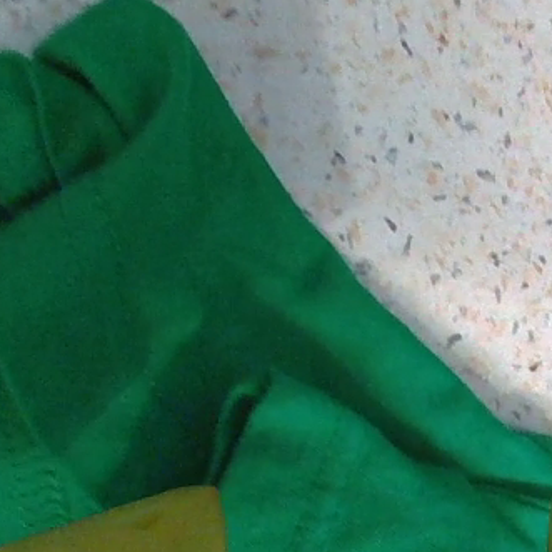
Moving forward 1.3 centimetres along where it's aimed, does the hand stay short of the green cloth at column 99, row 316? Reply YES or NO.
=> YES
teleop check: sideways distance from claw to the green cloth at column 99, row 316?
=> Left 51 millimetres
